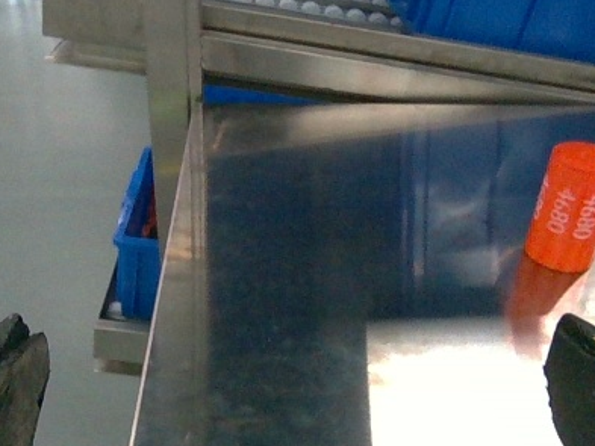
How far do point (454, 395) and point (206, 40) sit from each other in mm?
502

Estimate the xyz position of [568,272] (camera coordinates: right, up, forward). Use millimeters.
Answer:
(194, -36, 457)

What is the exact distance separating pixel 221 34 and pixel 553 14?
0.43 metres

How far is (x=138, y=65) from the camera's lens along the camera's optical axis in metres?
0.73

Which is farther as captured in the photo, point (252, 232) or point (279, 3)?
point (279, 3)

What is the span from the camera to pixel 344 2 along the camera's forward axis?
40.81 inches

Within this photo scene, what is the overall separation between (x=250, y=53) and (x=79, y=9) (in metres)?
0.21

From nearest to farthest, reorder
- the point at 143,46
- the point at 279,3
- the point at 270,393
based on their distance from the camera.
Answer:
the point at 270,393
the point at 143,46
the point at 279,3

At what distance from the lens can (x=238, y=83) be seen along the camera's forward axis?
73.3 cm

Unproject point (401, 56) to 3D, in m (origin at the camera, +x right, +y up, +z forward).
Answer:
(0.128, 0.208, 0.763)

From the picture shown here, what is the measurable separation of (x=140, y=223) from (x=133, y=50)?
0.40m

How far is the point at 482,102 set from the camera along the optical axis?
77.4 cm

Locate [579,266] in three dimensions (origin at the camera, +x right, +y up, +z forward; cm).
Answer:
(20.1, -3.1, 45.6)

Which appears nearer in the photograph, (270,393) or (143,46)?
(270,393)

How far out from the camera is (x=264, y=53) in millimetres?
709

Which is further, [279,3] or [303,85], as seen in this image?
[279,3]

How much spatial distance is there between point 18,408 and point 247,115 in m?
0.61

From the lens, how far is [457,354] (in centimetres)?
37.4

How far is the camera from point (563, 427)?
102 mm

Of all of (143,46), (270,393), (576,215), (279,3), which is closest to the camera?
(270,393)

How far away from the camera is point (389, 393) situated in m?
0.34

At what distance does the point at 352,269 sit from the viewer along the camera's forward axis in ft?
1.46

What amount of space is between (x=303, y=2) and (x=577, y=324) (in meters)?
0.98
